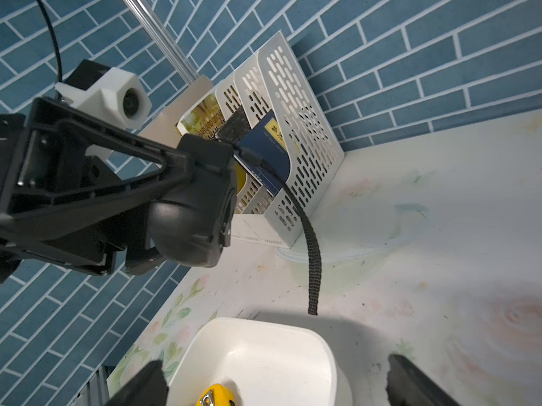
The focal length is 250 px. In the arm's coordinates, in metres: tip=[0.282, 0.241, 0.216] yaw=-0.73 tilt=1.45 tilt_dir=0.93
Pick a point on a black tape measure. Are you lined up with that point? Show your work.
Black tape measure: at (190, 234)
Where the gripper would land if lowered vertically: below the picture
Offset right in the picture ≈ -0.030 m
Offset up in the picture ≈ 0.062 m
Picture right, in the arm's axes = (cos(yaw), sin(yaw)) = (cos(-0.73), sin(-0.73)) = (0.745, -0.667)
Picture up, in the arm's axes = (-sin(yaw), cos(yaw)) = (0.667, 0.745)
Move = offset right * picture right + offset up * picture up = -0.030 * (0.745, -0.667) + 0.062 * (0.667, 0.745) = (0.019, 0.066) m
Target = tip + move = (0.282, 0.241) + (0.019, 0.066) = (0.301, 0.307) m
Distance to move = sqrt(0.019^2 + 0.066^2) = 0.069 m
Lined up (within 0.02 m)? 0.069 >= 0.02, so no
